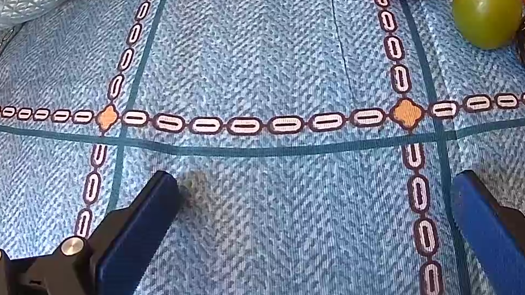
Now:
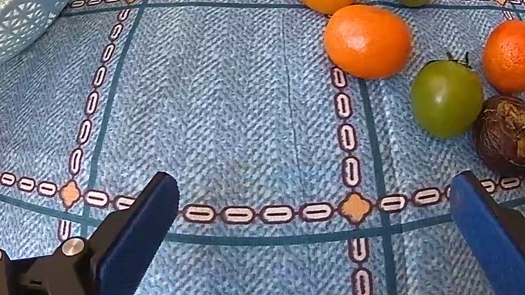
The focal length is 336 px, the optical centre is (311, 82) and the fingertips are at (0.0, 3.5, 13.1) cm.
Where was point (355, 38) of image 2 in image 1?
out of view
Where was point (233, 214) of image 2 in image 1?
[281, 124]
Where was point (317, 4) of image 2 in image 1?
out of view
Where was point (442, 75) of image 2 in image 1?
out of view
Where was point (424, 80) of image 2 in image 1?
out of view
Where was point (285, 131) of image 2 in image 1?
[332, 44]
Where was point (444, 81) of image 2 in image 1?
out of view
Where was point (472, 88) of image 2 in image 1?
out of view
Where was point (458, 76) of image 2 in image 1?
out of view
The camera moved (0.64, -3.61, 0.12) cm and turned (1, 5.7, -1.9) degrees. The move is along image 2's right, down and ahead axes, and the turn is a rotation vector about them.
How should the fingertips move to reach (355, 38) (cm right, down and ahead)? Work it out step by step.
Same point in image 1: out of view, so can't triangulate
Depth by eye ≈ 14.9 cm
Right of the camera = (x − centre x) × depth / focal length = (355 − 311) × 14.9 / 336 = 2.0 cm
Down from the camera = (y − centre y) × depth / focal length = (38 − 82) × 14.9 / 336 = -2.0 cm
Offset = (right, down, depth) − fingertips = (2.0, -2.0, 14.9) − (0.0, 3.5, 13.1) = (2.0, -5.5, 1.8) cm
Would closing now pinch that exact spot? no
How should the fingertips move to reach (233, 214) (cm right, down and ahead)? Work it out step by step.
Same point in image 1: (281, 124)
Lens distortion: too large to triangulate
Depth by eye ≈ 12.6 cm
Right of the camera ≈ -3.2 cm
Down from the camera ≈ 5.4 cm
Offset = (right, down, depth) − fingertips = (-3.2, 5.4, 12.6) − (0.0, 3.5, 13.1) = (-3.2, 1.9, -0.5) cm
Would closing now pinch that exact spot? maybe
